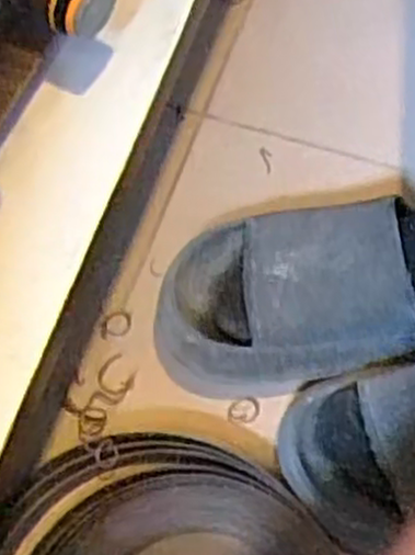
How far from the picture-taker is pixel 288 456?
0.51 metres

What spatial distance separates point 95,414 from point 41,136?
0.19 m

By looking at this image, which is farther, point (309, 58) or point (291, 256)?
point (309, 58)

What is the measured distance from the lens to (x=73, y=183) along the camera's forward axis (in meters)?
0.47

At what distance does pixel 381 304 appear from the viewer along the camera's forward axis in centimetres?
48.7

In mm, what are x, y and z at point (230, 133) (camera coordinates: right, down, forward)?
(17, -108, 627)

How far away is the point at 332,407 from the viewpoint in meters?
0.50

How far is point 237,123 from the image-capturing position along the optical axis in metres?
0.63

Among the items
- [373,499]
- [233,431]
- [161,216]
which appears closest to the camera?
[373,499]

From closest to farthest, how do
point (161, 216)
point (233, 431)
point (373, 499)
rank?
point (373, 499)
point (233, 431)
point (161, 216)

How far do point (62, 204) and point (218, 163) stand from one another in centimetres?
18.5

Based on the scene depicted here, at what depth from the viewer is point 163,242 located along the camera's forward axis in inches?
23.87

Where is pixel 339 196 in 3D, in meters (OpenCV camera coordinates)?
(0.096, -0.058, 0.602)

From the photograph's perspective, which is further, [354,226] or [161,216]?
[161,216]

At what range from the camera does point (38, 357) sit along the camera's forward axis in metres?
0.44

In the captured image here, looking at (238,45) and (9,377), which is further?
(238,45)

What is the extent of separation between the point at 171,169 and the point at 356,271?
20.0cm

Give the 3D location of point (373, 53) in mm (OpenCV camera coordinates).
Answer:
(132, -177, 650)

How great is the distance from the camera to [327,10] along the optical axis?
67.0 cm

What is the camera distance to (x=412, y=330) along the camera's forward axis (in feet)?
1.64

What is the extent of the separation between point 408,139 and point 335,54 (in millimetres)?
97

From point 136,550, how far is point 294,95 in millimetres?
343

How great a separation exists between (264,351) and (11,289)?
15.3 cm
